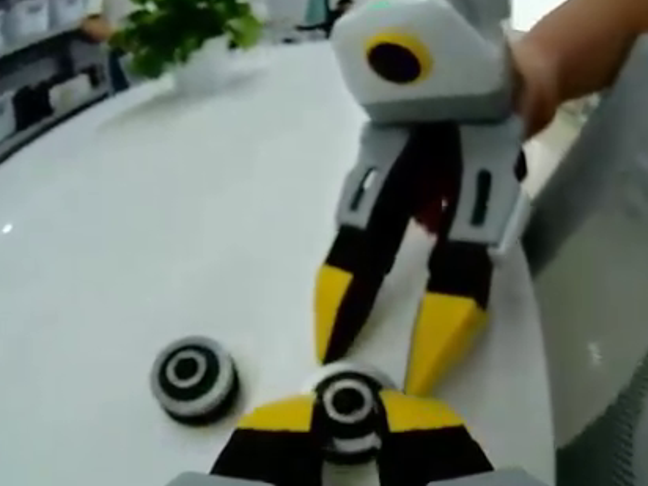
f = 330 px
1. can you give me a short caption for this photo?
two yellow-tipped grippers meet over a small ringed part on a white table.
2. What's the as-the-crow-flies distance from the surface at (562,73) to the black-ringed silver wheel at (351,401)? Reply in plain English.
I'd say 24.2 centimetres.
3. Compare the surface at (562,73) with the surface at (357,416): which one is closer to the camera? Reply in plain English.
That's the surface at (357,416).
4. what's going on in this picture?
a person's hand is by a grey gripper with black and yellow fingers reaching toward a round black and silver part held between the camera's own gripper jaws, with a similar part sitting nearby on a white table.
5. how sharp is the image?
kind of soft and blurry
